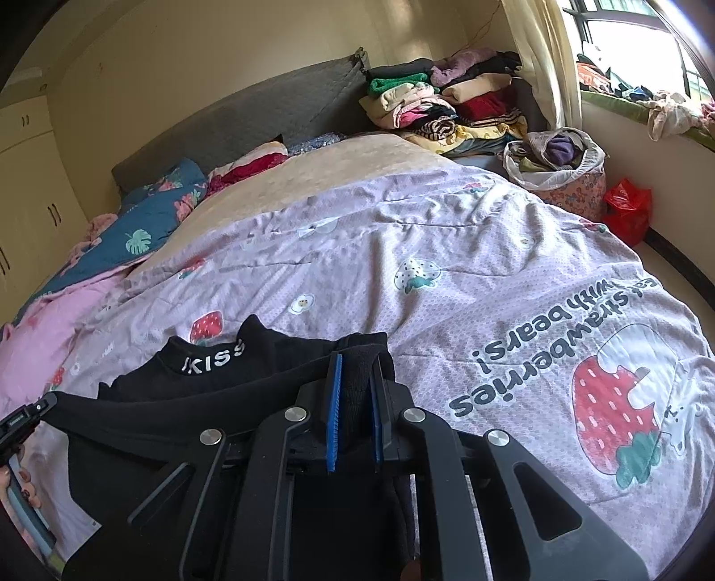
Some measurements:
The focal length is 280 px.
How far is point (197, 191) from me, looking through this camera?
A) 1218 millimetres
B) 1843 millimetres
A) 1218 millimetres
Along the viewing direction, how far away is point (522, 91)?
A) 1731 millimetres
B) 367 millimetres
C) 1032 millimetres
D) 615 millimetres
C) 1032 millimetres
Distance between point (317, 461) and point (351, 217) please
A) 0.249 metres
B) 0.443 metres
B) 0.443 metres
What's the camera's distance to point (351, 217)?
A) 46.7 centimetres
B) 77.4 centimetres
A) 46.7 centimetres
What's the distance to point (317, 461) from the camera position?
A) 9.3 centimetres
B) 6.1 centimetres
B) 6.1 centimetres
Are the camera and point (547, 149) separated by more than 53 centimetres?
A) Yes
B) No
A) Yes
